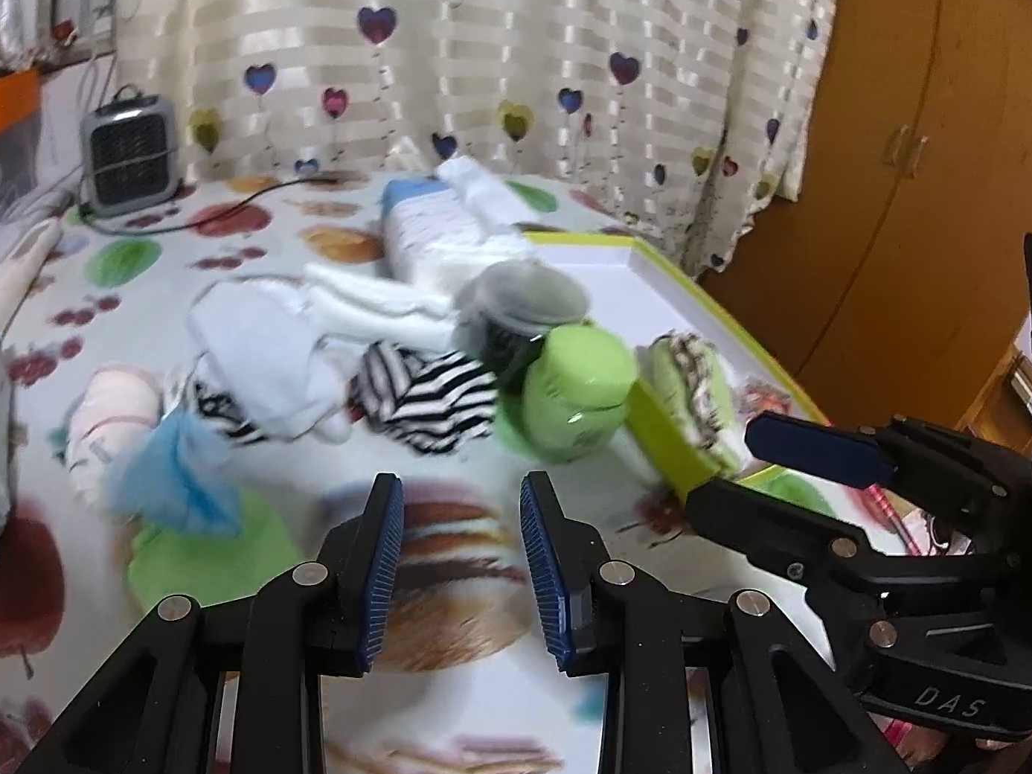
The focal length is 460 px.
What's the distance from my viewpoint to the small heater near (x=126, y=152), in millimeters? 366mm or so.
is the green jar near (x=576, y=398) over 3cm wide yes
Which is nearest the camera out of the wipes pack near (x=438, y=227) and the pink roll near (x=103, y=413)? Should be the pink roll.
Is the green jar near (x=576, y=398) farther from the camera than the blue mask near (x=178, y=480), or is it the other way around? That's the green jar.
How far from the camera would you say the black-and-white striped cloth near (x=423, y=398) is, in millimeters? I'd estimate 230mm.
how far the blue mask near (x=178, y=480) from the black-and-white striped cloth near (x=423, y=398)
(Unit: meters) About 0.125m apart.
